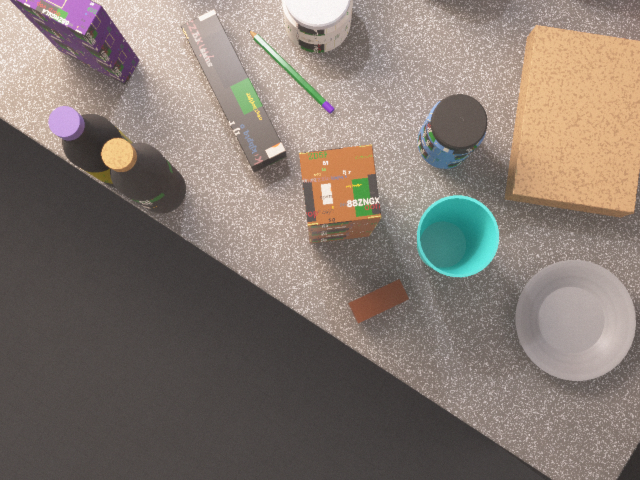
The range from the camera to the plate at (x=575, y=320) is 101.8 cm.
From the lens, the bottle at (x=144, y=175) is about 86.2 cm away.
From the point at (x=132, y=26) to the box at (x=577, y=123) it is 55.7 cm.
